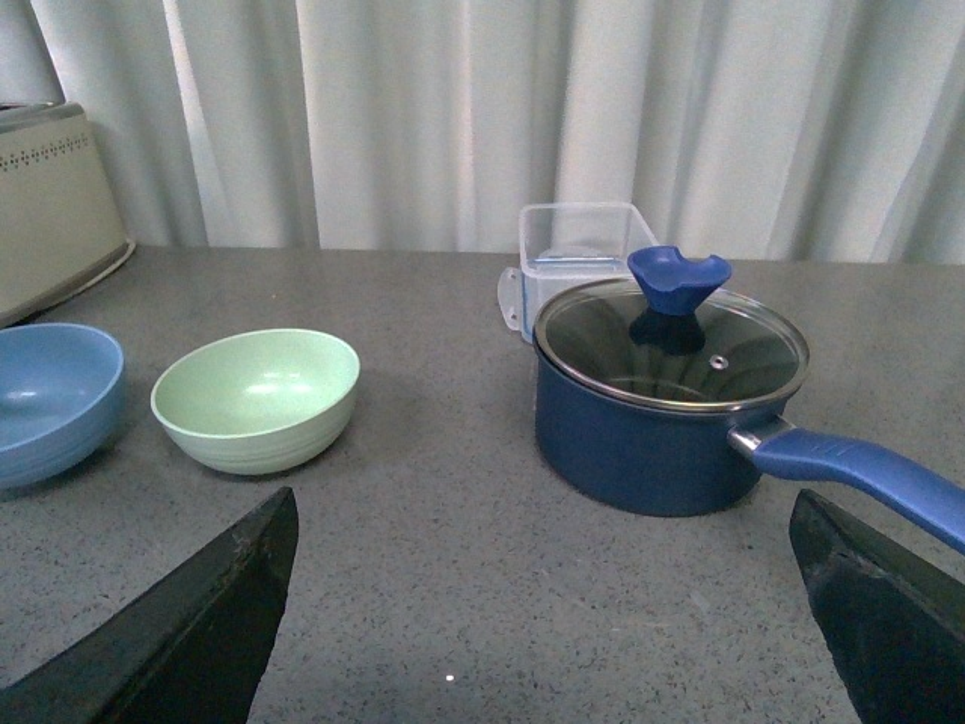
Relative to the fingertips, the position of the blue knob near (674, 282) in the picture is higher.
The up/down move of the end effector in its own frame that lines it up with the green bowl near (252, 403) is 18.1 cm down.
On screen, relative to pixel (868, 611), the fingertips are higher.
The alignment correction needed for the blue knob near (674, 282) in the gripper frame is 10.4 cm right and 6.3 cm down.
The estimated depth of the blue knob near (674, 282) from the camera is 35.3 cm.
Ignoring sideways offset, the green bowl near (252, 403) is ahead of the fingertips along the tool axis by 30.5 cm.
